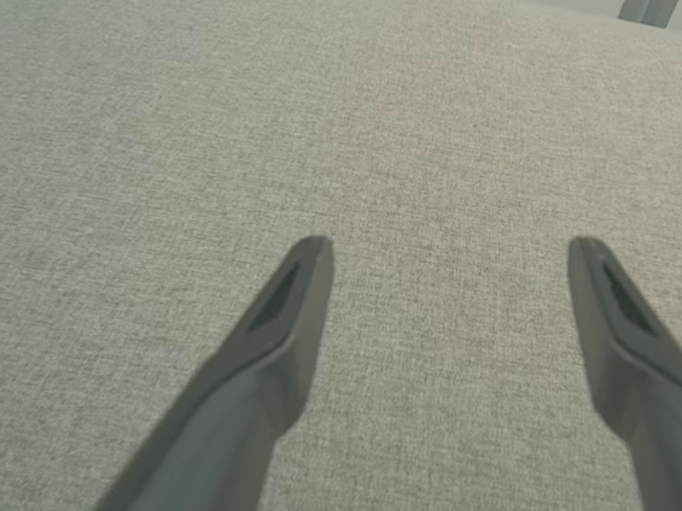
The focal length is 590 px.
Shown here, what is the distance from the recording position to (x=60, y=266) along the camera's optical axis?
0.204 meters

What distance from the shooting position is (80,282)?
0.200 m

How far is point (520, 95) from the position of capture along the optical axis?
0.280 m

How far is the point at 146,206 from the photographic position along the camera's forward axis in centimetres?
22.1

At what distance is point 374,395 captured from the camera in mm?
177

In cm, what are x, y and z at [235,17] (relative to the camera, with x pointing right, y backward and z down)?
(-5.5, -31.9, -12.7)

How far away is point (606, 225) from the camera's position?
22.1 centimetres

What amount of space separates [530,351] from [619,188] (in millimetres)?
97

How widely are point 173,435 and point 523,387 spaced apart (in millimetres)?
129

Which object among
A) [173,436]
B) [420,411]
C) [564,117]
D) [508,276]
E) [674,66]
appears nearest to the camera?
[173,436]

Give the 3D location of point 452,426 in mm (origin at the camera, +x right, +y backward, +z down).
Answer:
(32, -171, 50)

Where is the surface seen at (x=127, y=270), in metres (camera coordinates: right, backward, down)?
(-0.068, -0.203, 0.005)

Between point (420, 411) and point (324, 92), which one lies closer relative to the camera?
point (420, 411)

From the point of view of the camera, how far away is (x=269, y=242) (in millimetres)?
211

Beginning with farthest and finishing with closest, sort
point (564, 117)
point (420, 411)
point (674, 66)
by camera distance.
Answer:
1. point (674, 66)
2. point (564, 117)
3. point (420, 411)

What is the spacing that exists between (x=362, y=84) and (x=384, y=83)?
1.1cm

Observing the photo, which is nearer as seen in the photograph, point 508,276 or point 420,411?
point 420,411

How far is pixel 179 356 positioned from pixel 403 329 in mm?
68

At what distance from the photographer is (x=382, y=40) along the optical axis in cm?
31.1

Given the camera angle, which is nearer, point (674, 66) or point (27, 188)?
point (27, 188)

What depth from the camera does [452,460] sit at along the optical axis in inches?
6.51

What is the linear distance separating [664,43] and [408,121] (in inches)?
8.21

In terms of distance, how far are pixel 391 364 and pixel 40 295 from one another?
0.110 metres
